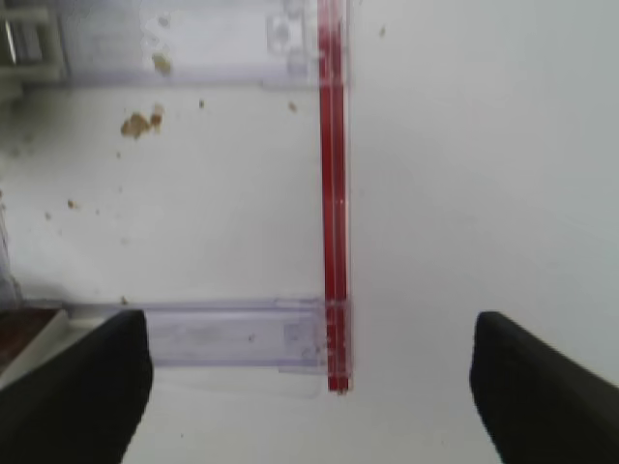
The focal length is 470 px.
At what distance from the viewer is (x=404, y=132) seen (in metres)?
0.200

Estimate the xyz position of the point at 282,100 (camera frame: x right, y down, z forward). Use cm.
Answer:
(-1.2, -5.0, 19.9)

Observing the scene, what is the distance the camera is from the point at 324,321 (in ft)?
0.753

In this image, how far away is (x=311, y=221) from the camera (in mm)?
215

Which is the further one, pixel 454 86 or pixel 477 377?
pixel 454 86

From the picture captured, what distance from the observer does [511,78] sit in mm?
190

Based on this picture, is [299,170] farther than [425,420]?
No

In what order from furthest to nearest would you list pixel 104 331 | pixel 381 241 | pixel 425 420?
pixel 425 420, pixel 381 241, pixel 104 331

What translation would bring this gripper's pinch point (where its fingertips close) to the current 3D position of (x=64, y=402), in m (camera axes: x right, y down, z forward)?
(-0.043, -0.001, -0.037)

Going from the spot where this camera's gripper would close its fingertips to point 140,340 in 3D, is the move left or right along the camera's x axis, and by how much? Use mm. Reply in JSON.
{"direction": "left", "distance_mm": 41}

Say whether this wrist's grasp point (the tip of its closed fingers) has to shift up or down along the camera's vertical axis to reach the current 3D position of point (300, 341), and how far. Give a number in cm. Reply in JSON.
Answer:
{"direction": "down", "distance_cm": 2.9}

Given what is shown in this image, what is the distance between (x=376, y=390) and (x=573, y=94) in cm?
16.2

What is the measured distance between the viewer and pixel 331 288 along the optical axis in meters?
0.224

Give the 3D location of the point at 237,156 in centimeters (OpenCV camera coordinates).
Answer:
(-3.3, -2.7, 20.8)

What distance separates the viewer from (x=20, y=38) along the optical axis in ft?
0.571

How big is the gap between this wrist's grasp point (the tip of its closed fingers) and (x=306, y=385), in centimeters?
13.4

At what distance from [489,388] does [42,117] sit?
206 millimetres

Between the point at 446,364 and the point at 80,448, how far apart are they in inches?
7.22

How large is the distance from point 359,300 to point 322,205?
50mm

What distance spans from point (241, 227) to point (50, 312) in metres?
0.097

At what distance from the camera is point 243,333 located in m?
0.235

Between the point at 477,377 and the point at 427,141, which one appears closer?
the point at 477,377

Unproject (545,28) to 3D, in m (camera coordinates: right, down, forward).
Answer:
(0.090, -0.073, 0.184)

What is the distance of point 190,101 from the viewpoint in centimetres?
20.2

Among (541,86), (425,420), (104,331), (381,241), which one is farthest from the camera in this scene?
(425,420)

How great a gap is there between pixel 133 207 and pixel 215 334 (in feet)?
0.243

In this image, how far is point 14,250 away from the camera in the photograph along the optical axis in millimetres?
230
